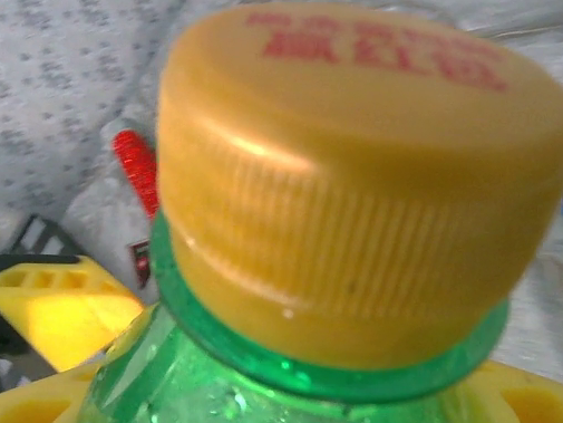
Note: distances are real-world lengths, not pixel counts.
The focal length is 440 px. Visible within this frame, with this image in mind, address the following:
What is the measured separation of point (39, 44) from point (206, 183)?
0.701m

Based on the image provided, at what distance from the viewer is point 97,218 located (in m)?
0.600

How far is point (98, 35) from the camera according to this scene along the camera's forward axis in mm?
672

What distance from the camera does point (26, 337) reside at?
185 millimetres

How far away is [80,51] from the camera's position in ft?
2.167

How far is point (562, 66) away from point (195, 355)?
0.340m

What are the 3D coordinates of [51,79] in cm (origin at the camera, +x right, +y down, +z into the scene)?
(-34.4, -19.7, 64.2)

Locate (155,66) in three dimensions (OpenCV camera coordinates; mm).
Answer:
(-197, -227, 674)

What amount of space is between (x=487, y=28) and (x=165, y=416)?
1.261ft

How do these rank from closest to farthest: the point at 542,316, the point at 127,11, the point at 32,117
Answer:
1. the point at 542,316
2. the point at 32,117
3. the point at 127,11

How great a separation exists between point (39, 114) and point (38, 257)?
1.791ft

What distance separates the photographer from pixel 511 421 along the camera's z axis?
63 mm

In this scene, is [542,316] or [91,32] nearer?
[542,316]

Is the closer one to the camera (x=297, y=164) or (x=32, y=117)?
(x=297, y=164)

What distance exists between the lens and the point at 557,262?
10.23 inches

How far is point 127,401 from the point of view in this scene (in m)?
0.064

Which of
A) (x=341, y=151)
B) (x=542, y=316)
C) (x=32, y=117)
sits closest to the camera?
(x=341, y=151)

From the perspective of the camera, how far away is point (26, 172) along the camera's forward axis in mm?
651

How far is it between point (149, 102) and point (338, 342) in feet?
2.106

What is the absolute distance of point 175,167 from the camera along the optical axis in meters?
0.058

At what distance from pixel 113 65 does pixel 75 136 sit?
0.430 feet

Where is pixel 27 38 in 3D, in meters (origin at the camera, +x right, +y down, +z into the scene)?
(-0.361, -0.245, 0.606)

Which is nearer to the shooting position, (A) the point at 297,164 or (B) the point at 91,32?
(A) the point at 297,164
